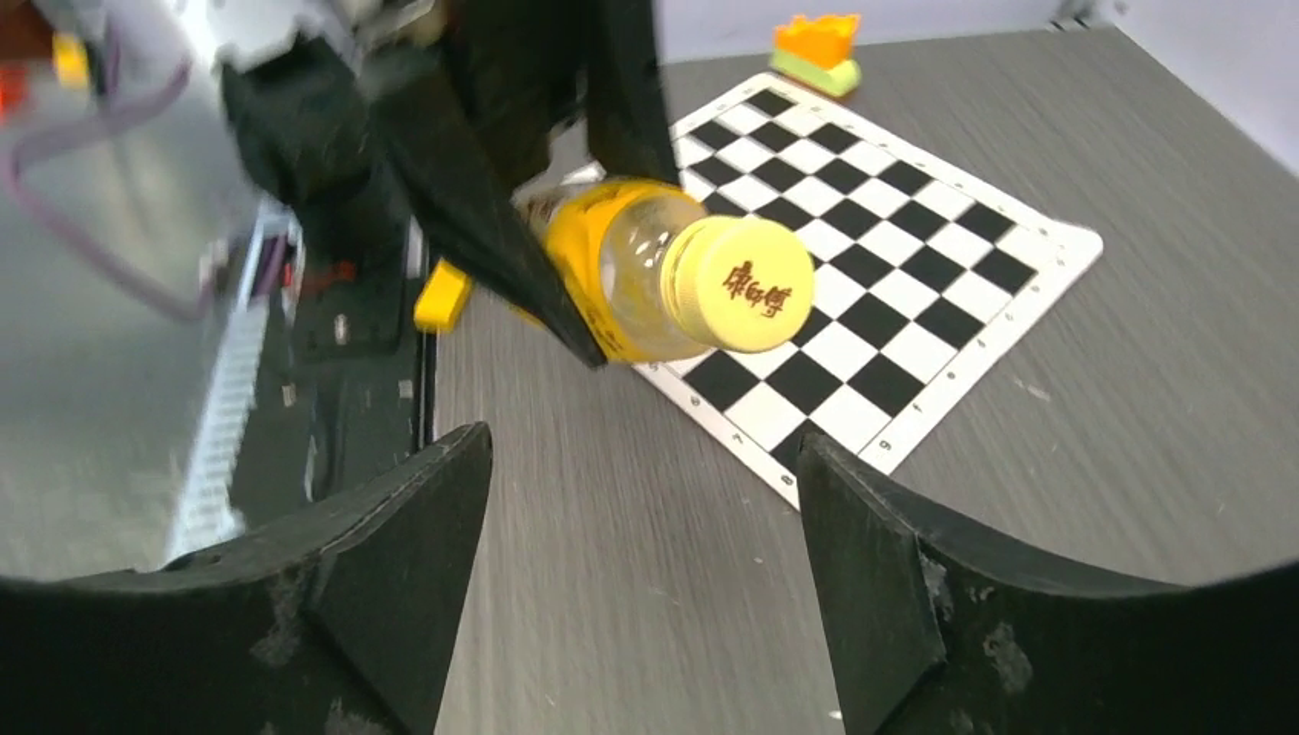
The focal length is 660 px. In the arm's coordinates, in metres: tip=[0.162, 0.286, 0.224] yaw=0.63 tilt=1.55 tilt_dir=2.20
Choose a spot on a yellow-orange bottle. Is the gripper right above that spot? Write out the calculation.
Yellow-orange bottle: at (688, 279)
Going straight down, the gripper lands at: (631, 680)
Gap right in the image ~ 0.010 m
Gap up in the image ~ 0.027 m
Image right, in the arm's axes = (cos(yaw), sin(yaw)) = (cos(0.63), sin(0.63)) = (0.808, 0.589)
Image up, in the arm's axes = (-sin(yaw), cos(yaw)) = (-0.589, 0.808)
Move = gap right * image right + gap up * image up = 0.010 * (0.808, 0.589) + 0.027 * (-0.589, 0.808) = (-0.008, 0.028) m
Target = tip + move = (0.162, 0.286) + (-0.008, 0.028) = (0.154, 0.314) m
Length of the move = sqrt((-0.008)**2 + 0.028**2) = 0.029 m
Lined up (within 0.02 m)? 0.029 >= 0.02, so no
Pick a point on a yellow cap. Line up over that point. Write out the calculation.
Yellow cap: at (737, 276)
Going straight down, the gripper lands at: (631, 680)
Gap right in the image ~ 0.021 m
Gap up in the image ~ 0.025 m
Image right, in the arm's axes = (cos(yaw), sin(yaw)) = (cos(0.63), sin(0.63)) = (0.808, 0.589)
Image up, in the arm's axes = (-sin(yaw), cos(yaw)) = (-0.589, 0.808)
Move = gap right * image right + gap up * image up = 0.021 * (0.808, 0.589) + 0.025 * (-0.589, 0.808) = (0.002, 0.033) m
Target = tip + move = (0.162, 0.286) + (0.002, 0.033) = (0.164, 0.319) m
Length of the move = sqrt(0.002**2 + 0.033**2) = 0.033 m
Lined up to begin with (within 0.02 m)? 0.033 >= 0.02, so no
